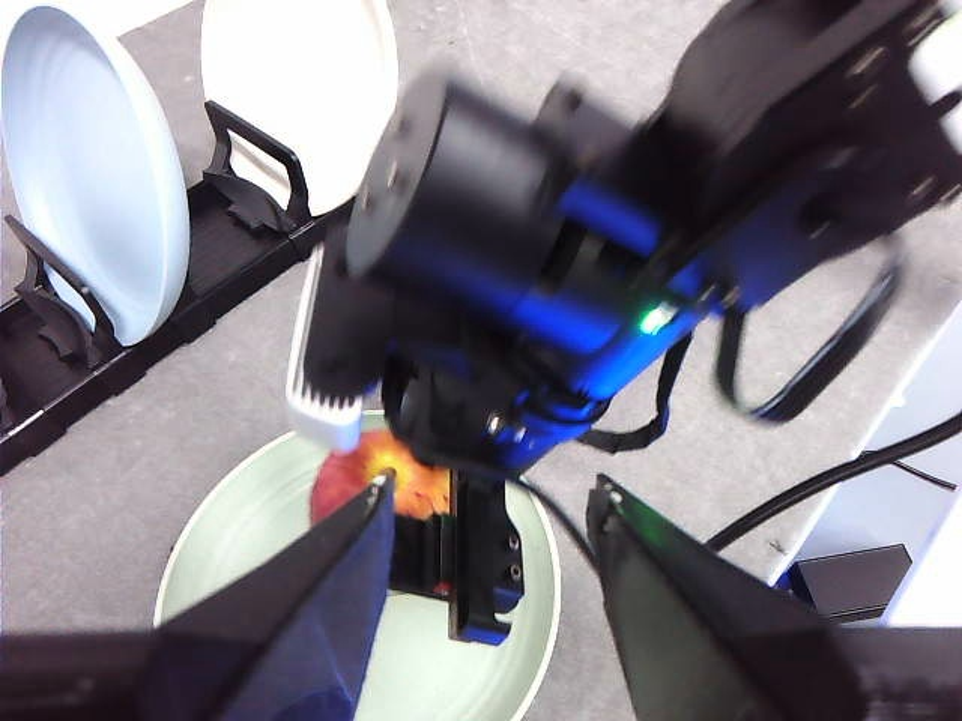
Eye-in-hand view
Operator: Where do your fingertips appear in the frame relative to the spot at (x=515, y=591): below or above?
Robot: above
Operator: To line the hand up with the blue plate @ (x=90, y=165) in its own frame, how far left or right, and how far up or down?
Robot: left: 25.5 cm and up: 3.6 cm
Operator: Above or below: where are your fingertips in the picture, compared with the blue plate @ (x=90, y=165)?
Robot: below
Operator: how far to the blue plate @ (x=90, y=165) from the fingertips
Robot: 42.4 cm
